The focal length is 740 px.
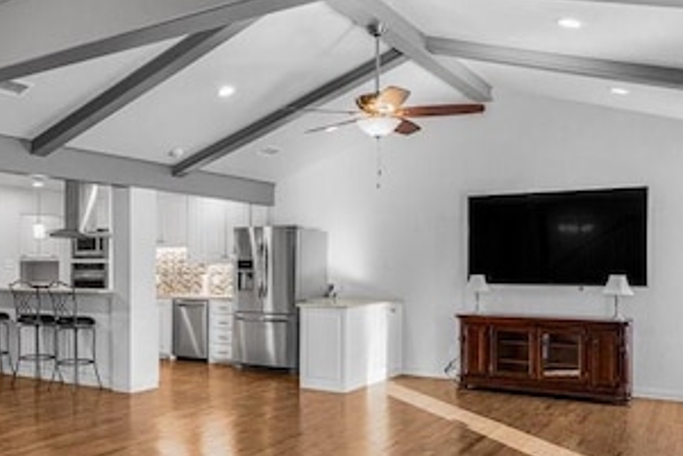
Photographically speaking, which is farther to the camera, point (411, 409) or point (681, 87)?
point (411, 409)

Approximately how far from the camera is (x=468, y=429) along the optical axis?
250 inches

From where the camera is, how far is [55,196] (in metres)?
11.0

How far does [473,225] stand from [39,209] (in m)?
6.42

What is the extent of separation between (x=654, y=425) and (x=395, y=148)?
13.7 feet

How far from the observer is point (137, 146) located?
7.34 metres

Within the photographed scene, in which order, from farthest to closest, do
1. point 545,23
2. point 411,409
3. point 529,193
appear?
point 529,193 → point 411,409 → point 545,23

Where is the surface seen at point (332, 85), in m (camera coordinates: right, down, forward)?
(-0.12, -1.40, 7.49)

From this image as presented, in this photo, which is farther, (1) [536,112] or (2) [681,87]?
(1) [536,112]

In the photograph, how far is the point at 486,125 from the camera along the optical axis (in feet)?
29.2

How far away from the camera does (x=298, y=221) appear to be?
32.9 ft

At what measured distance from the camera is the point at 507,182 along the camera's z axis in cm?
878

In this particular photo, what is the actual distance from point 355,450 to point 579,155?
14.7 feet

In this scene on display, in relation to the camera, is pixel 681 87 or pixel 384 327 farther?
pixel 384 327

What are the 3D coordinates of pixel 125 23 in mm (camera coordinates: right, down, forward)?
(-818, -772, 2749)

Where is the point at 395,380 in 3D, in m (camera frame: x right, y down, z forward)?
(0.60, 1.80, 8.89)

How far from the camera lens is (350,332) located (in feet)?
26.5

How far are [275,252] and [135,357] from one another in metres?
2.40

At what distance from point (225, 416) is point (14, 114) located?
3.22 meters

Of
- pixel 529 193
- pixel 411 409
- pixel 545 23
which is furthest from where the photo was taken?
pixel 529 193

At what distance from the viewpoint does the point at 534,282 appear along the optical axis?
8427 mm

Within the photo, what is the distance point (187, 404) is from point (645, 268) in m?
4.81

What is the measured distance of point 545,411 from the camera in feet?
23.7
